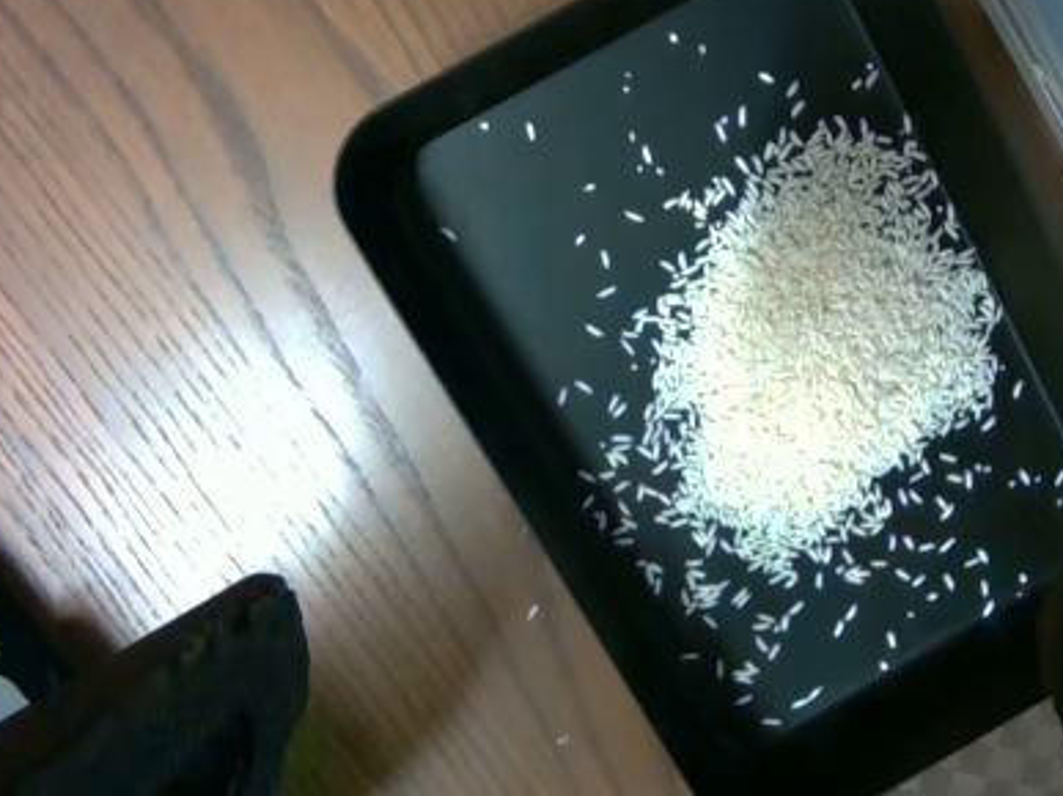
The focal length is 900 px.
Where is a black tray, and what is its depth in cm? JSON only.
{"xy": [504, 251], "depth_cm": 29.8}
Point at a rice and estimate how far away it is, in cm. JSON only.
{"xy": [825, 360], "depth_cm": 31.2}
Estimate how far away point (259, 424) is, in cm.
30.0
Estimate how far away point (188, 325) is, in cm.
29.4
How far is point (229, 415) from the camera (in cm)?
29.9
